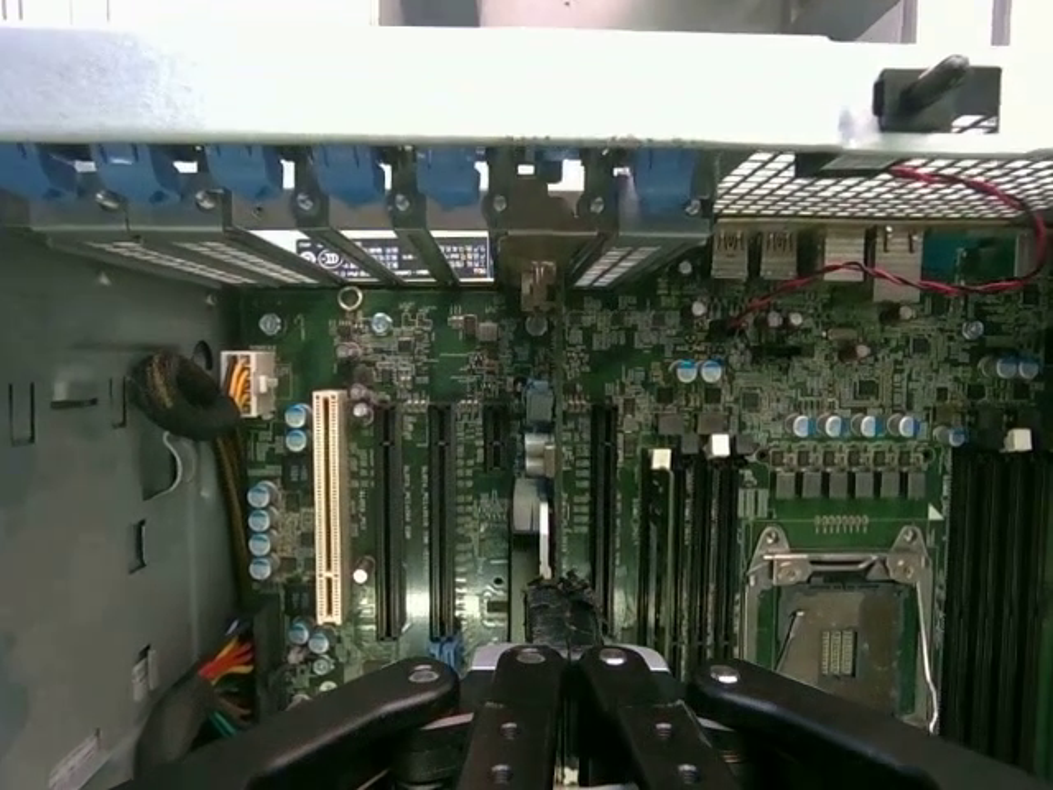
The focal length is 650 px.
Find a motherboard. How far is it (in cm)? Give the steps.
Location: (736, 473)
Endpoints: (248, 460), (985, 484)
Apparent size = sqrt((985 - 248)**2 + (484 - 460)**2) = 737 px
Real size ~ 28.7 cm
Depth = focal length * real size / apparent size = 650 * 28.7 / 737 = 25.3 cm
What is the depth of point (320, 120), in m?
0.094
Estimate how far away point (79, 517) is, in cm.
16.3
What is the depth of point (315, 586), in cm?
24.6
